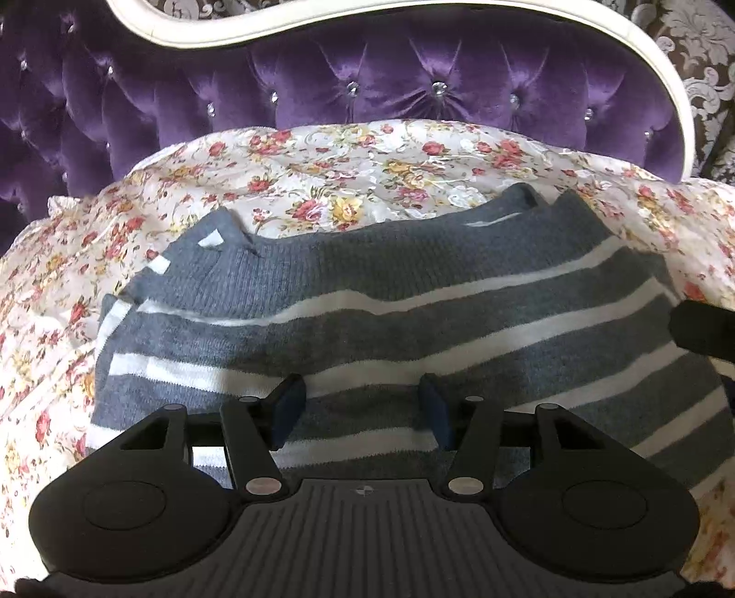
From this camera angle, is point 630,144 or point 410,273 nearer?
point 410,273

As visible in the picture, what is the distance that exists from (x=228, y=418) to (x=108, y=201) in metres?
0.38

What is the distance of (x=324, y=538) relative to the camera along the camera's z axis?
0.05m

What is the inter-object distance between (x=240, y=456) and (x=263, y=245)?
0.539ft

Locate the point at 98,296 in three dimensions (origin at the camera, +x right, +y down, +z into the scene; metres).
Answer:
(-0.213, -0.009, 0.216)

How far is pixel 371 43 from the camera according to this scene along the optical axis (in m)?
0.28

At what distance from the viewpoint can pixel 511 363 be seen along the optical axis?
0.447 ft

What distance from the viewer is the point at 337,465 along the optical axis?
11.4 cm

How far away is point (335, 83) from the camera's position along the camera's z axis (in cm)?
31.6

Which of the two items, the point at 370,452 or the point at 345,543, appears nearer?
the point at 345,543

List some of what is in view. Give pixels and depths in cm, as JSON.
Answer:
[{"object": "purple tufted headboard", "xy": [322, 88], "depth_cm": 32.2}, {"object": "floral bedspread", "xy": [349, 161], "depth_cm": 29.8}]

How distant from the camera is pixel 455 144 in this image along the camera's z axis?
1.000ft

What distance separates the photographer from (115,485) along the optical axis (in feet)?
0.16

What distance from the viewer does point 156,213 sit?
27.9 cm

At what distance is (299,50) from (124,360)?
0.35 m

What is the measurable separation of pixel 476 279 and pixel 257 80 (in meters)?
0.35

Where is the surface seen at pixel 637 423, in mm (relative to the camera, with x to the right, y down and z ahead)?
(123, 52, 110)

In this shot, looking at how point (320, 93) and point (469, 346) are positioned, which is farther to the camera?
point (320, 93)
